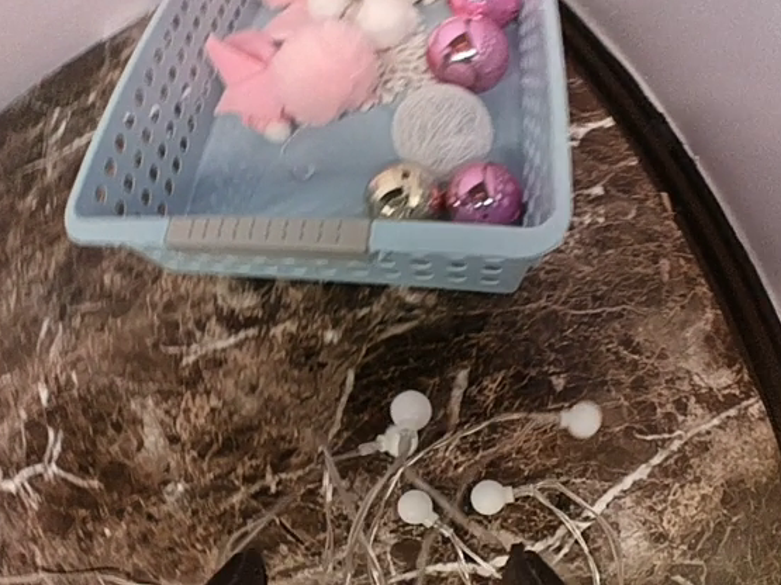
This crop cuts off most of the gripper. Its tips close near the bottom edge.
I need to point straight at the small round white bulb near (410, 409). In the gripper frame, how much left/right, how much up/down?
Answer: Right 0.012 m; down 0.040 m.
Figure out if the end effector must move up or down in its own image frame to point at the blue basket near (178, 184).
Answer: Up.
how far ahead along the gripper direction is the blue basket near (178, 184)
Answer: 0.204 m.
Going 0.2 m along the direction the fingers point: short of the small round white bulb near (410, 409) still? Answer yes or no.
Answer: No.
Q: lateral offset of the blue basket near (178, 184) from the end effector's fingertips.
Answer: Left 0.120 m.
